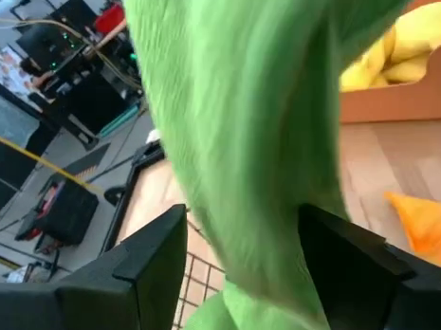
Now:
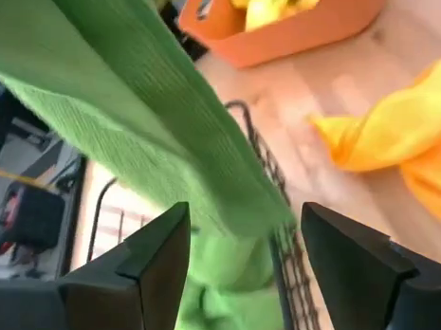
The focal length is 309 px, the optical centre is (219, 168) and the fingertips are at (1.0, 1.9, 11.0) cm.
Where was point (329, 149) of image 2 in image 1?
[408, 232]
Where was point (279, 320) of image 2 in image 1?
out of view
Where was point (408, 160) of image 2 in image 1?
out of view
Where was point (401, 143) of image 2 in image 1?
out of view
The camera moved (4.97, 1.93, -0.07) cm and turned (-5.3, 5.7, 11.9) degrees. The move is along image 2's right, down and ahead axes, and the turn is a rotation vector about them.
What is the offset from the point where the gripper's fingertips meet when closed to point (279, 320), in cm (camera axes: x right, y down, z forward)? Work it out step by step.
In image 1: out of view, so can't triangulate
Depth by eye ≈ 26.5 cm
Right of the camera ≈ 5.2 cm
Down from the camera ≈ 13.2 cm
From the fingertips = (right, down, depth) - fingertips = (5.2, 13.2, 26.5) - (1.0, 1.9, 11.0) = (4.2, 11.3, 15.5) cm
Between the fingers? no
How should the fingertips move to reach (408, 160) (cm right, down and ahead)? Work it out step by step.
In image 1: out of view, so can't triangulate
Depth by eye ≈ 25.4 cm
Right of the camera ≈ 15.7 cm
Down from the camera ≈ -0.7 cm
From the fingertips = (right, down, depth) - fingertips = (15.7, -0.7, 25.4) - (1.0, 1.9, 11.0) = (14.7, -2.6, 14.4) cm
Between the fingers? no
